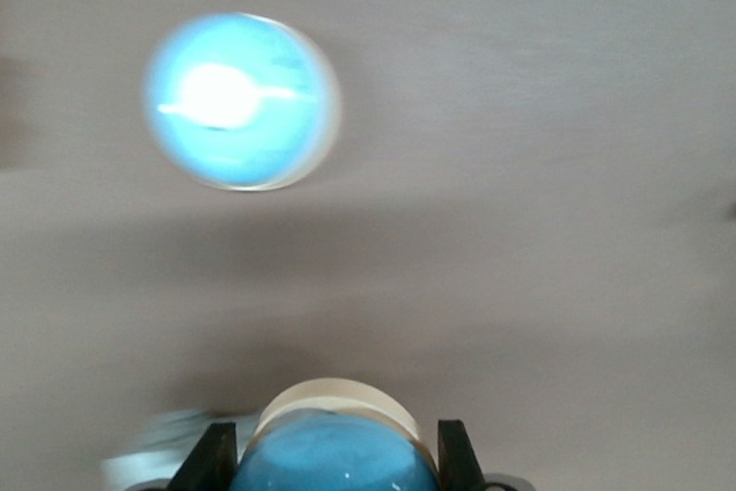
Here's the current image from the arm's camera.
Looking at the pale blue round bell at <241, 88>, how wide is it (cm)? 7.7
